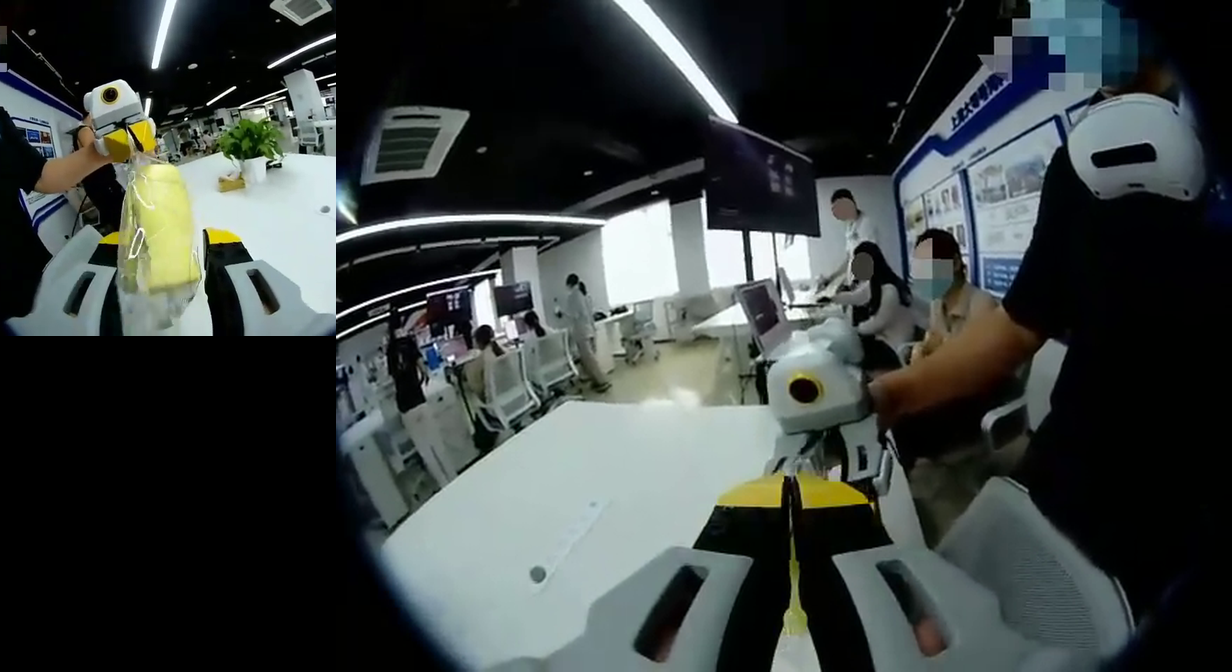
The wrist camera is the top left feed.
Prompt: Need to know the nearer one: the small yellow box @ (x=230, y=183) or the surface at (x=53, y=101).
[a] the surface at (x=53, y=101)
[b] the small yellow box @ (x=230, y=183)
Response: [b] the small yellow box @ (x=230, y=183)

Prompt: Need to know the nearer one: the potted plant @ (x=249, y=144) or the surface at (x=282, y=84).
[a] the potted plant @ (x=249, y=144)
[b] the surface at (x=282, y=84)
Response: [a] the potted plant @ (x=249, y=144)

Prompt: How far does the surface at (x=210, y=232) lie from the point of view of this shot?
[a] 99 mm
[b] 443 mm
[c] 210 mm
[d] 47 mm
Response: [a] 99 mm

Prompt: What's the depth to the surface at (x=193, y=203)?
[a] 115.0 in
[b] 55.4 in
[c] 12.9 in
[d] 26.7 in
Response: [d] 26.7 in

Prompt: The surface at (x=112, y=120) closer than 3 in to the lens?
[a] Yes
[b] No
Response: [b] No

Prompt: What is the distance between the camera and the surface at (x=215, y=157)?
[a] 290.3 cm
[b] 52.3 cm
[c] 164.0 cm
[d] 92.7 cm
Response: [c] 164.0 cm

